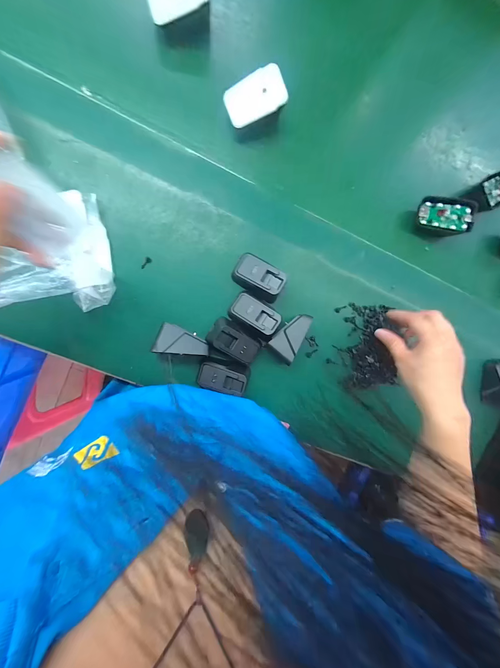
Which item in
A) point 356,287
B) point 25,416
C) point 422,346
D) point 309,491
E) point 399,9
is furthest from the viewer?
point 25,416

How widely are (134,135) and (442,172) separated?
44.5 cm

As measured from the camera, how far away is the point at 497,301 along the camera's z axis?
0.407 meters

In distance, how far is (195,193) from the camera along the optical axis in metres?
0.331

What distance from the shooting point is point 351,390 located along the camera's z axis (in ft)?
1.233

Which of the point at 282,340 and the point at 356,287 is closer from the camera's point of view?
the point at 282,340

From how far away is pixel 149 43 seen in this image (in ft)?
1.062

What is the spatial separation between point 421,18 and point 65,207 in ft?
2.001

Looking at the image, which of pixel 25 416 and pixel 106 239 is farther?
pixel 25 416

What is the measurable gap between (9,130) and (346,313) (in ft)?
1.455

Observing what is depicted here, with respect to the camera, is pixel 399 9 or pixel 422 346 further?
pixel 399 9

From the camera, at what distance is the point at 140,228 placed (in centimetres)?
31.8

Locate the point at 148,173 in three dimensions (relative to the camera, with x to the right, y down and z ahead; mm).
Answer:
(-125, -198, 320)

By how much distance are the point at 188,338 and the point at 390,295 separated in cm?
29.0

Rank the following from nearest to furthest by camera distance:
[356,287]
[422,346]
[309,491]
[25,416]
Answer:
1. [309,491]
2. [422,346]
3. [356,287]
4. [25,416]

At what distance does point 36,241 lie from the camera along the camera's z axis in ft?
0.671

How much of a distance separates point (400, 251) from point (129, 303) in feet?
1.293

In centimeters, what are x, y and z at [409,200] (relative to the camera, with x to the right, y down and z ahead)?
(23.5, -19.7, 38.2)

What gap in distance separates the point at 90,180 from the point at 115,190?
0.027m

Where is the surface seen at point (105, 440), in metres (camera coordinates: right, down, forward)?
(-0.111, 0.082, 0.199)

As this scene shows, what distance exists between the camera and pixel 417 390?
296 mm

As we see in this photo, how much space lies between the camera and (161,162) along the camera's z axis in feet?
1.063

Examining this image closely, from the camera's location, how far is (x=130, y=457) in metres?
0.188
